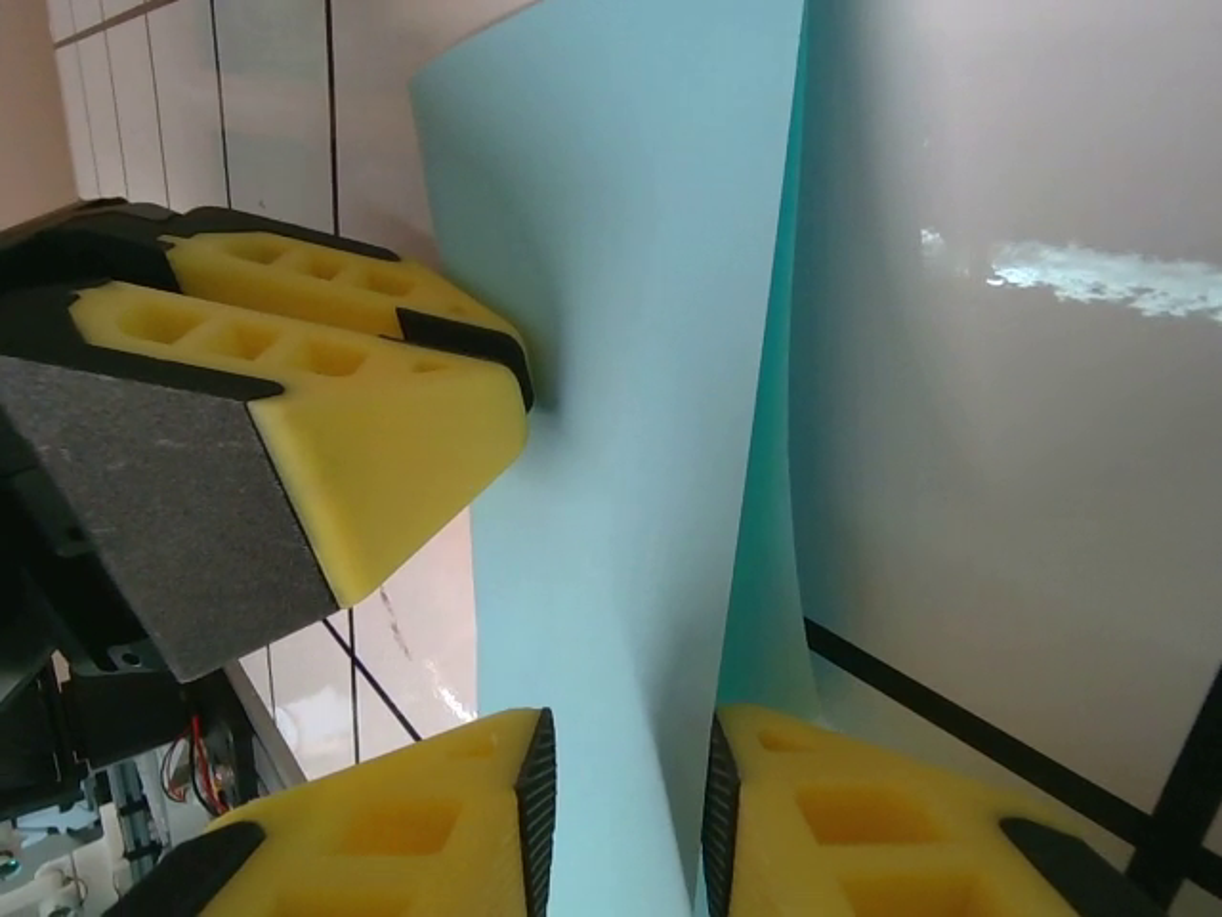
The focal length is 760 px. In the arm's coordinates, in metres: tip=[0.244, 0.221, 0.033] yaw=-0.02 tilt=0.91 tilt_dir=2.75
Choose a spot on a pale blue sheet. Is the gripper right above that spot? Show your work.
Pale blue sheet: at (604, 138)
Spot straight below the gripper: (744, 690)
Error right in the image ≈ -0.026 m
Error up in the image ≈ 0.079 m
Image right, in the arm's axes = (cos(yaw), sin(yaw)) = (cos(-0.02), sin(-0.02)) = (1.000, -0.020)
Image up, in the arm's axes = (-sin(yaw), cos(yaw)) = (0.020, 1.000)
Move = error right · image right + error up · image up = -0.026 · (1.000, -0.020) + 0.079 · (0.020, 1.000) = (-0.024, 0.080) m
Goal = tip + move = (0.244, 0.221) + (-0.024, 0.080) = (0.220, 0.301) m
Length of the move = √((-0.024)² + 0.080²) = 0.084 m
Lined up (within 0.02 m)? 0.084 ≥ 0.02, so no
